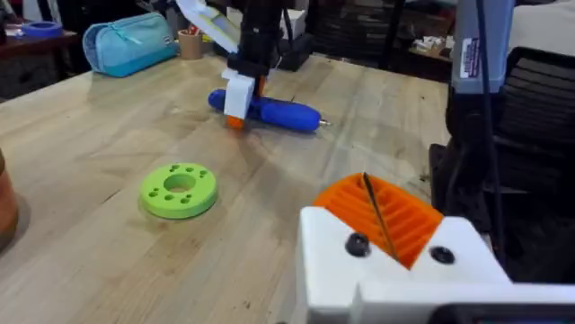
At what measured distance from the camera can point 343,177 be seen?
0.489 meters

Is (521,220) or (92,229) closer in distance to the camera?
(92,229)

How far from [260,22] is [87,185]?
32.5 centimetres

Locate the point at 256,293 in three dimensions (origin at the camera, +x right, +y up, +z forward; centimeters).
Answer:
(-2.7, -12.3, 31.4)

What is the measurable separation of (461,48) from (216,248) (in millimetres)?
359

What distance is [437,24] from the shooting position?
5.929 feet

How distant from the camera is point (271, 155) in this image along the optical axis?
20.20 inches

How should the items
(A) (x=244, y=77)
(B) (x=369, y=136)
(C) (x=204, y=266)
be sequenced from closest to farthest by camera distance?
1. (C) (x=204, y=266)
2. (A) (x=244, y=77)
3. (B) (x=369, y=136)

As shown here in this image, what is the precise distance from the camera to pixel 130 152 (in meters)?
0.478

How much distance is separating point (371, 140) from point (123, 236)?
423 millimetres

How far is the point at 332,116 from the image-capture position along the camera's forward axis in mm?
654

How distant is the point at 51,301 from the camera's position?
0.939ft

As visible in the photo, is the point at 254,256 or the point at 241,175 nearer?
the point at 254,256

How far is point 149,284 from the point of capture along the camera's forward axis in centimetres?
30.9

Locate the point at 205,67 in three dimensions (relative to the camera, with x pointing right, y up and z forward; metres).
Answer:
(-0.193, 0.238, 0.795)

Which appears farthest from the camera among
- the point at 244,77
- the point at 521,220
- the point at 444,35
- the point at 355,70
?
the point at 444,35

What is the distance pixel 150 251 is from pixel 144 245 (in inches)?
0.46

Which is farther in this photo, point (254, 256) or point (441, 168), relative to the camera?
point (441, 168)

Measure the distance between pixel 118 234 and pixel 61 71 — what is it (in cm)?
241.5

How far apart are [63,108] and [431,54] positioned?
5.733ft

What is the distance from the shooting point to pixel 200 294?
307mm

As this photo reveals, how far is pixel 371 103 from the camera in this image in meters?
0.732

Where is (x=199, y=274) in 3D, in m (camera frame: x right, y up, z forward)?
(-0.085, -0.108, 0.325)
